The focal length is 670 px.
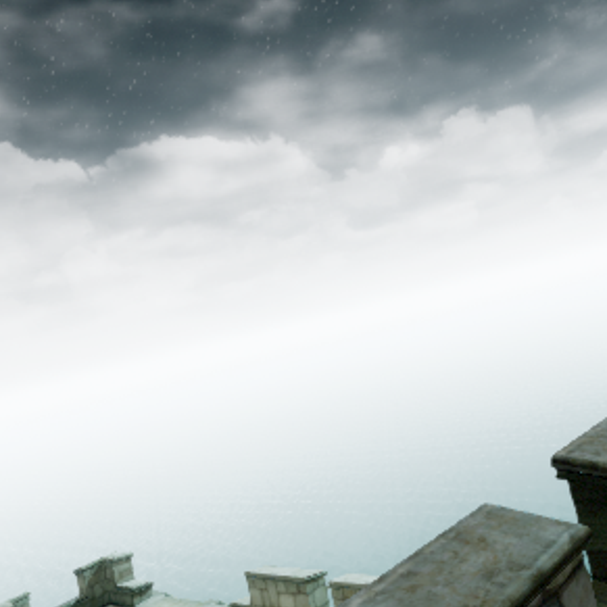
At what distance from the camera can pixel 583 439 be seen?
184 inches

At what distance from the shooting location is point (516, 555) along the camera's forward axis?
337 cm

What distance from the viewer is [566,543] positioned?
3389 mm

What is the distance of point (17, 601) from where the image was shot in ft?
77.7

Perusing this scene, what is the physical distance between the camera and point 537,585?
317 cm

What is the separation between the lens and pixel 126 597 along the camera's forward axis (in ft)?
79.6

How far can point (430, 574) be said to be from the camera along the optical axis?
3.38 metres
